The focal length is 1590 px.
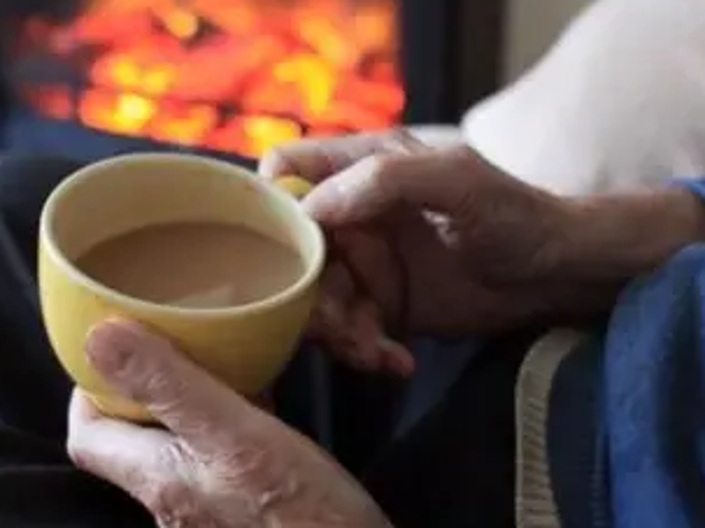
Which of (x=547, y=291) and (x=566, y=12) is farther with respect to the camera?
(x=566, y=12)

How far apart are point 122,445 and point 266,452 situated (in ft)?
0.24

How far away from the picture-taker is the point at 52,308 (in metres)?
0.70

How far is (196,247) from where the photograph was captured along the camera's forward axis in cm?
77

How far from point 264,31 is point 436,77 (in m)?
0.26

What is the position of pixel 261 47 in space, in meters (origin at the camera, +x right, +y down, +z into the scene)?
(-0.10, -0.24, 1.74)

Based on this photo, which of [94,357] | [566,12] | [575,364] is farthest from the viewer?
[566,12]

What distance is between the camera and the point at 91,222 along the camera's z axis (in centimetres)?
74

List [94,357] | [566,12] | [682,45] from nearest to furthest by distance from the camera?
[94,357]
[682,45]
[566,12]

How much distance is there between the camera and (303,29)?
1695mm

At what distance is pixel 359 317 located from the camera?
0.88 m

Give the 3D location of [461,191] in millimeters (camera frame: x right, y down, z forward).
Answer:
(58, -38, 854)

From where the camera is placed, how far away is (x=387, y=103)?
5.40 feet

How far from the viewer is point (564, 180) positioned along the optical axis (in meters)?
1.13

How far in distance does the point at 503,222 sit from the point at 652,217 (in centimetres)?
10

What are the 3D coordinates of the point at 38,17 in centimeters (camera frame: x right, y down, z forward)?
(-36, -28, 182)

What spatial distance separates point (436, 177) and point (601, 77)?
38 cm

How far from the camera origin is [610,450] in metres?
0.74

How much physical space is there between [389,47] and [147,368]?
0.99m

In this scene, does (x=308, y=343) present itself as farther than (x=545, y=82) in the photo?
No

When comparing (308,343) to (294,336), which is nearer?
(294,336)

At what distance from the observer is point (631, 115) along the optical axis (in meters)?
1.15

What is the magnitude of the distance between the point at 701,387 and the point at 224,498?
229 millimetres
